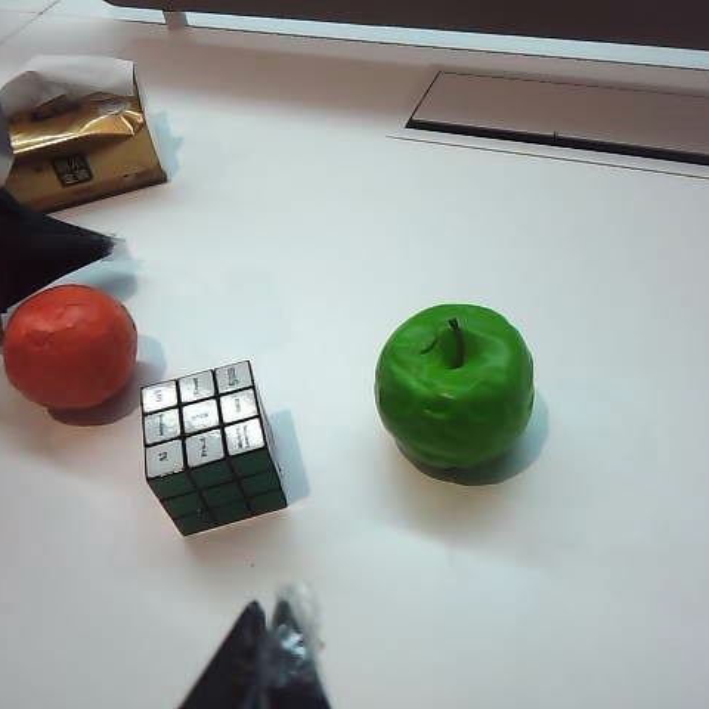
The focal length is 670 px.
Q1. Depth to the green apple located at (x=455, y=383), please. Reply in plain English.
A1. The camera sees the green apple located at (x=455, y=383) at a depth of 0.306 meters.

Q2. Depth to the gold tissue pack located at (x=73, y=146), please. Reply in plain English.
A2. The gold tissue pack located at (x=73, y=146) sits 0.513 meters from the camera.

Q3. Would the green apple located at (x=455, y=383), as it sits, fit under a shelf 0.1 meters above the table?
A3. Yes

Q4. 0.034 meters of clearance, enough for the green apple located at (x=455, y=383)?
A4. No

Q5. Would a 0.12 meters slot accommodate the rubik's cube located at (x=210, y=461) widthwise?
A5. Yes

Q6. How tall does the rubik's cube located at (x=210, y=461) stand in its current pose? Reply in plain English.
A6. In this pose, the height of the rubik's cube located at (x=210, y=461) is 0.058 meters.

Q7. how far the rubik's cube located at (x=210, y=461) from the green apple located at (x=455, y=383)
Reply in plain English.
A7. The actual distance between the rubik's cube located at (x=210, y=461) and the green apple located at (x=455, y=383) is close to 0.118 meters.

